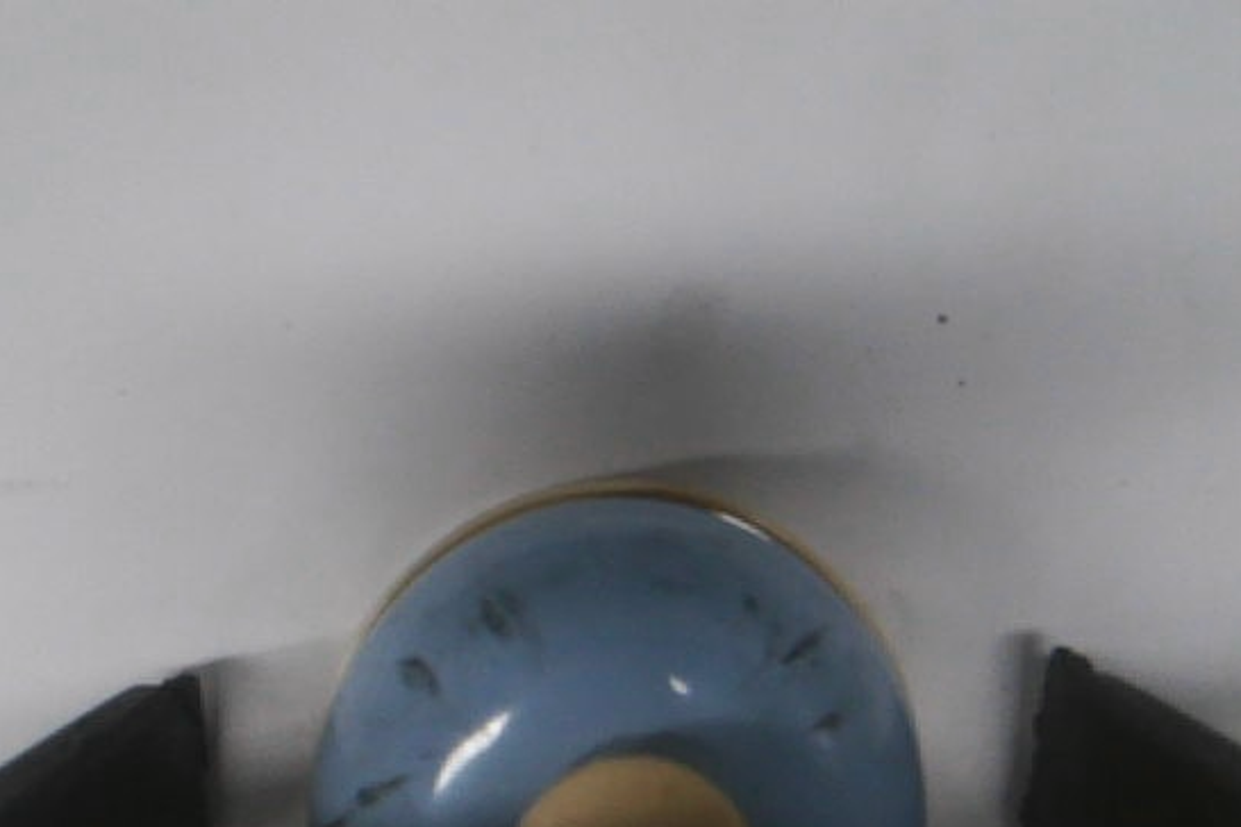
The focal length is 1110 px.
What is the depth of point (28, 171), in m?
0.131
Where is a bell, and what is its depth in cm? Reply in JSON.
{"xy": [619, 796], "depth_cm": 8.8}
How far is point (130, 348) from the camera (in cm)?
13.0
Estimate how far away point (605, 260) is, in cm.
13.2
